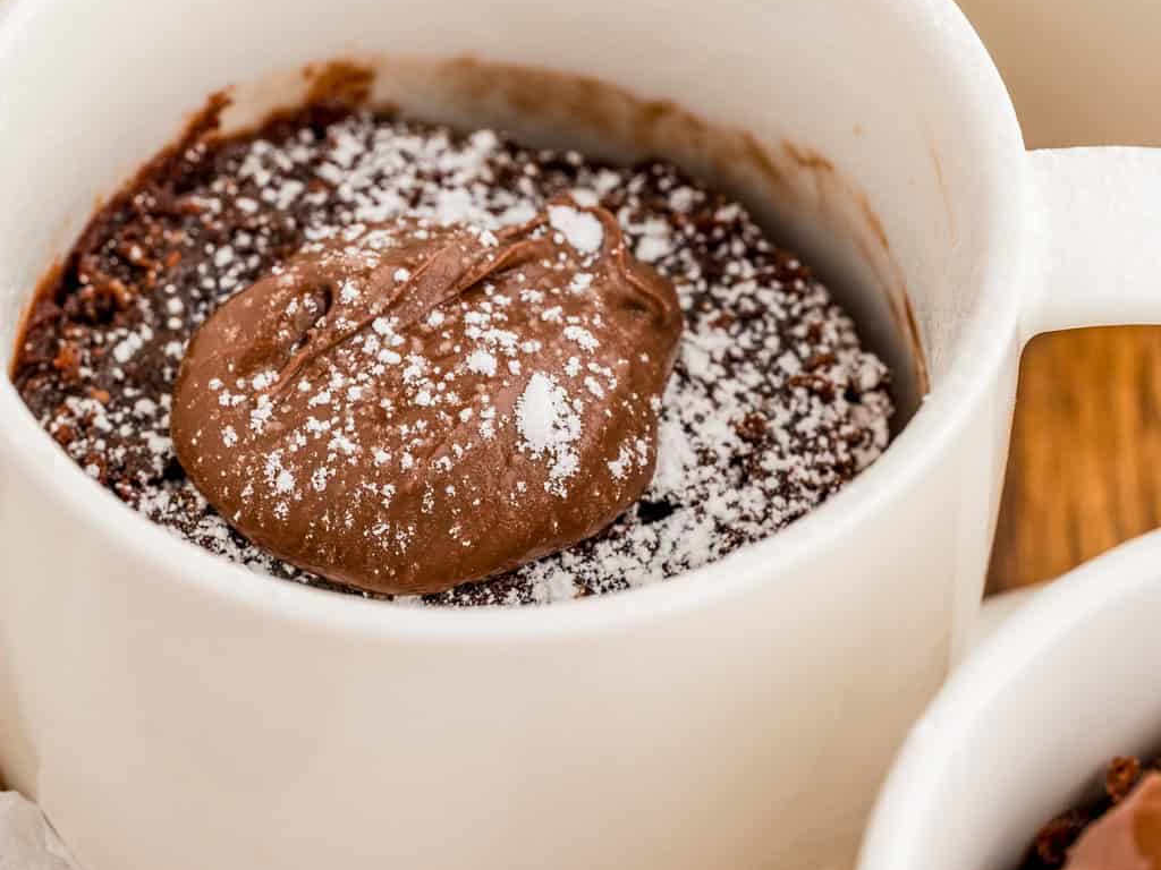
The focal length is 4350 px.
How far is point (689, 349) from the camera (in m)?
0.371
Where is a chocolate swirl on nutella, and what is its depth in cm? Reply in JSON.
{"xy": [431, 398], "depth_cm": 35.0}
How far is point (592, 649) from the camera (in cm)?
31.6
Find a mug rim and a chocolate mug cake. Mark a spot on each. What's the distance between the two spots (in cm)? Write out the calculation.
Mug rim: pixel (363, 608), depth ≈ 31.6 cm
Chocolate mug cake: pixel (443, 358), depth ≈ 35.3 cm
Difference across the image ≈ 1.9 cm
Depth difference = 35.3 - 31.6 = 3.7 cm
Total distance = √(difference across the image² + depth difference²) = √(1.9² + 3.7²) = 4.2 cm
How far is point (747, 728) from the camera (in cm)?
32.7
